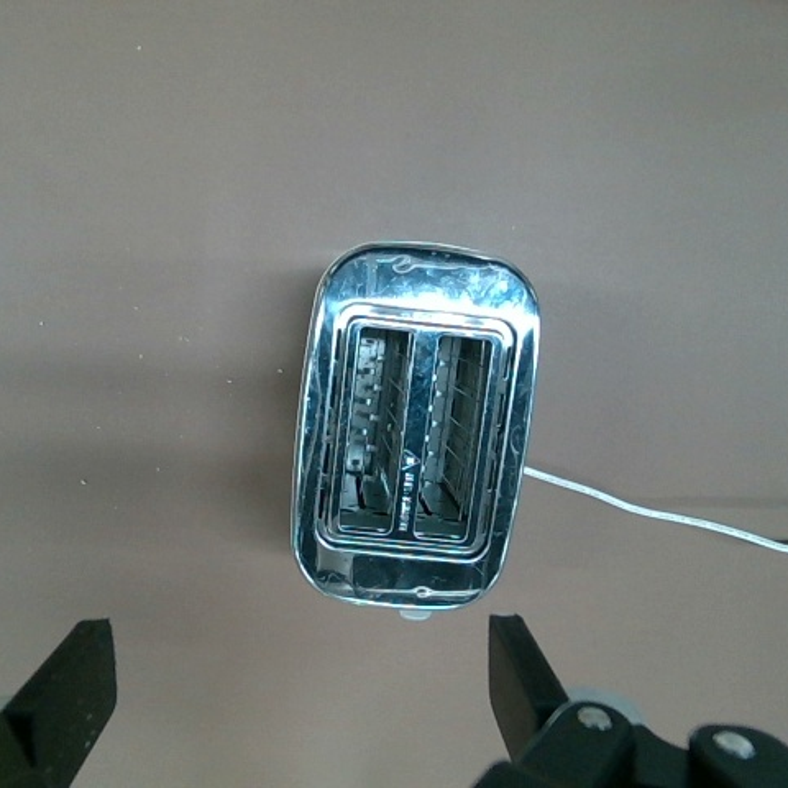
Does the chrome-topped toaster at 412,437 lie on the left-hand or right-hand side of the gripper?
right
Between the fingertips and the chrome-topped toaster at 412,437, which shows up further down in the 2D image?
The fingertips
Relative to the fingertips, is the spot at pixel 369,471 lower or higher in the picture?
Higher
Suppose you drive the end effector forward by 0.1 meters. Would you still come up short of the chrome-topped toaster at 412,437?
Yes
